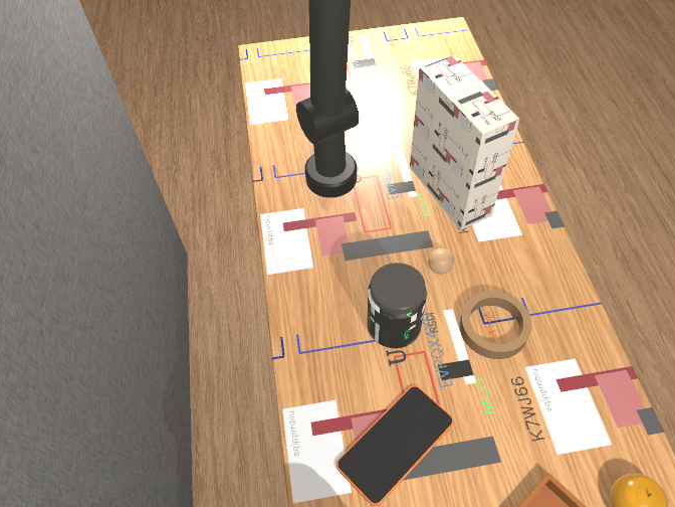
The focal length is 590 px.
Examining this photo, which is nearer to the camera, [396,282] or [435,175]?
[396,282]

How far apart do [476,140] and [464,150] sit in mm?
42

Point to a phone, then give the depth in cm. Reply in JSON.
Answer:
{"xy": [394, 445], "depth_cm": 77.0}

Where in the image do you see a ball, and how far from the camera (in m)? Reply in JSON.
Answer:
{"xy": [441, 261], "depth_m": 0.896}

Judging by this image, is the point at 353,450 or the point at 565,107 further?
the point at 565,107

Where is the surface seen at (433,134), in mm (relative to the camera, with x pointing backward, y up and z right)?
(-922, 186, 150)

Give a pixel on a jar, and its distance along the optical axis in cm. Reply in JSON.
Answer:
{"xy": [396, 305], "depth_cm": 76.6}

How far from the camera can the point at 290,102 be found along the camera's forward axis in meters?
1.165

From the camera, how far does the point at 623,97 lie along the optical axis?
86.54 inches

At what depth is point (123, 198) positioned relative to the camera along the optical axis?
1240 mm

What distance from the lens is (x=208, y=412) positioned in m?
1.562

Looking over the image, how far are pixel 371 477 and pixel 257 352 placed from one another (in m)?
0.946

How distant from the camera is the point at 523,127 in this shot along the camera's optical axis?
212.5 cm

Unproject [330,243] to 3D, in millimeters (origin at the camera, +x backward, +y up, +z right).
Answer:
(-966, 16, -11)

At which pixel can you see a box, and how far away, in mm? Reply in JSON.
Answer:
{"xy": [460, 140], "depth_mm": 854}

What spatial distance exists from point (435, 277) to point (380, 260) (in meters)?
0.091

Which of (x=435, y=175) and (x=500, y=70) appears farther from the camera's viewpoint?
(x=500, y=70)

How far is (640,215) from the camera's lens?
1882 millimetres

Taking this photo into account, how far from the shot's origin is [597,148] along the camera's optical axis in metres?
2.055

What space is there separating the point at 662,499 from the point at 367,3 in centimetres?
236.6

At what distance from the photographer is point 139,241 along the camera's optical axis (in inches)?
51.71
